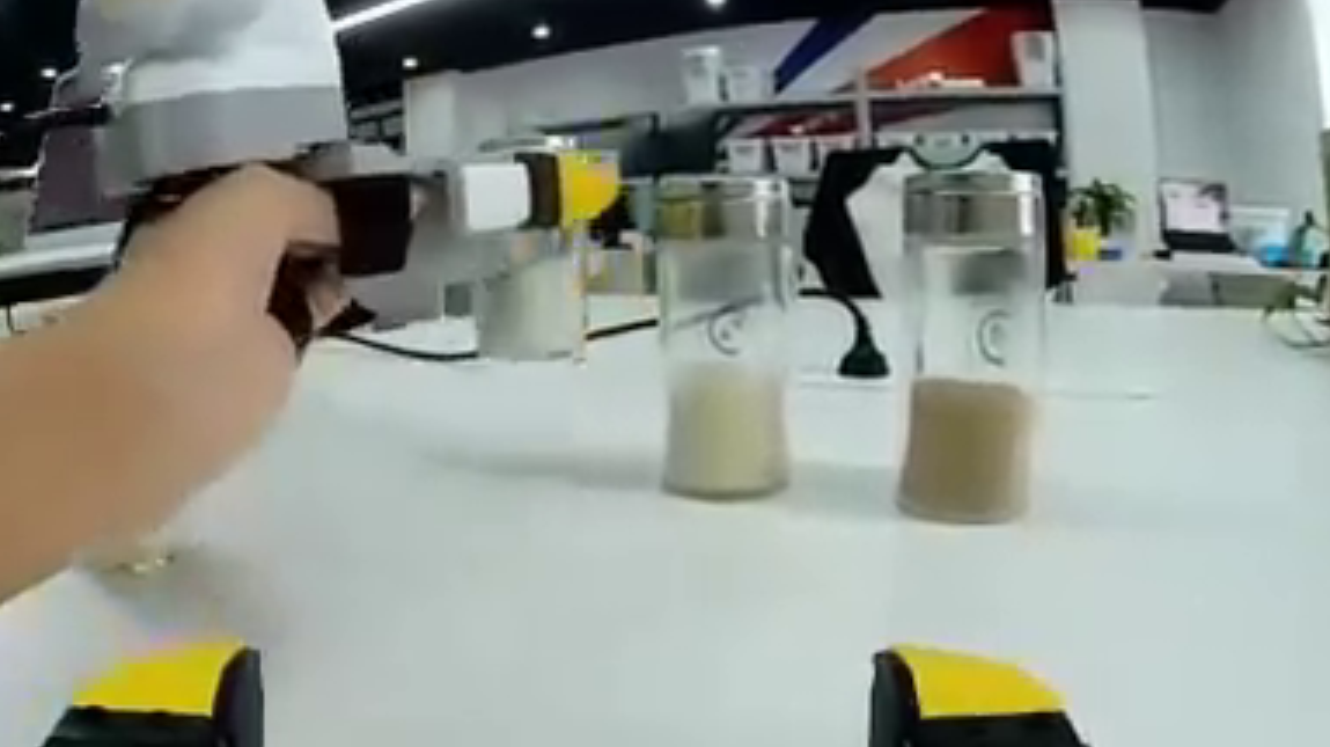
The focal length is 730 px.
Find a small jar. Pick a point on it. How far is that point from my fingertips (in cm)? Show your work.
Where the fingertips would meet: at (625, 627), depth ≈ 12.8 cm
Small jar: at (724, 224), depth ≈ 25.8 cm
Ahead = object depth - fingertip depth = 25.8 - 12.8 = 13.0 cm
Right of the fingertips ≈ 4.6 cm
Down from the fingertips ≈ -9.3 cm
Straight-line distance = sqrt(ahead^2 + right^2 + down^2) = sqrt(13.0^2 + 4.6^2 + (-9.3)^2) = 16.6 cm
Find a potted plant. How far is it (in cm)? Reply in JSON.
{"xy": [1102, 206], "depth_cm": 236.5}
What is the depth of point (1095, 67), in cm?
369.8
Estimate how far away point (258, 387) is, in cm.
16.3
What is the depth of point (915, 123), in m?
4.494
